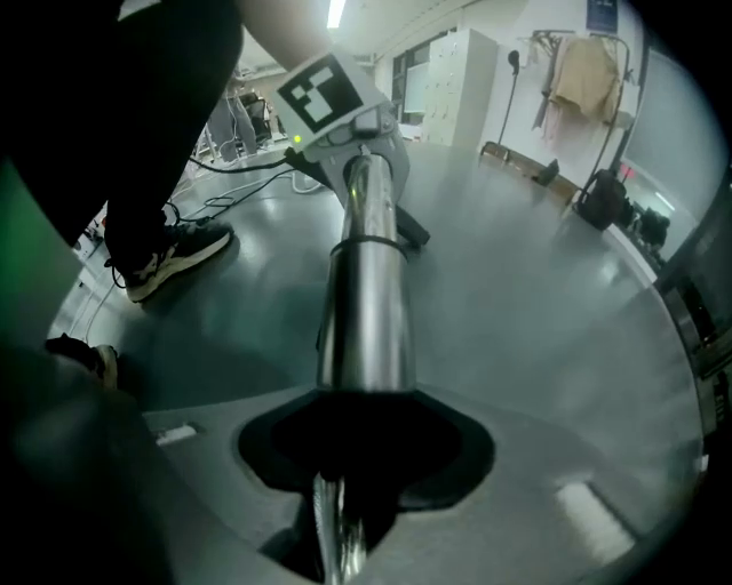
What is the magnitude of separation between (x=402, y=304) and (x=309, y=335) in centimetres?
14.4

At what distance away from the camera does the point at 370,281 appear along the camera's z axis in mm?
92

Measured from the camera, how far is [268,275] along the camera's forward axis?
0.252 metres

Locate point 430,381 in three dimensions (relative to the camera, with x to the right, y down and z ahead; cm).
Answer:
(6.7, 9.4, 16.8)

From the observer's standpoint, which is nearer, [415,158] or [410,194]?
[410,194]

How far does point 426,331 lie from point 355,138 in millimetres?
230

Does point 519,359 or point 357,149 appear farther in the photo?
point 519,359

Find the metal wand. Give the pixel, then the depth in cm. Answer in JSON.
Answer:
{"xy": [370, 298], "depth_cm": 8.8}

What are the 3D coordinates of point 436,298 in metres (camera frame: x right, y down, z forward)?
(0.094, 0.007, 0.229)

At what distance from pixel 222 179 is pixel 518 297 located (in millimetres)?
1279

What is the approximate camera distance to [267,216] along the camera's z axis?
1.203 ft

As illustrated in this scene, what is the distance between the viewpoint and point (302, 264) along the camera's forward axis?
266 millimetres

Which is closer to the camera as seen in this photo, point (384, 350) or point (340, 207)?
point (384, 350)

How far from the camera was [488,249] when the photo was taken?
0.977ft

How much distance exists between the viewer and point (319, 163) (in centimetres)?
16.2

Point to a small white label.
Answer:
[174, 434]

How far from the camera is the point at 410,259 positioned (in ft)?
0.898

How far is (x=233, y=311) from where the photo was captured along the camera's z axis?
213mm

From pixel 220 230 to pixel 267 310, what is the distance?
23.6 cm

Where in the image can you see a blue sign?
(598, 10)
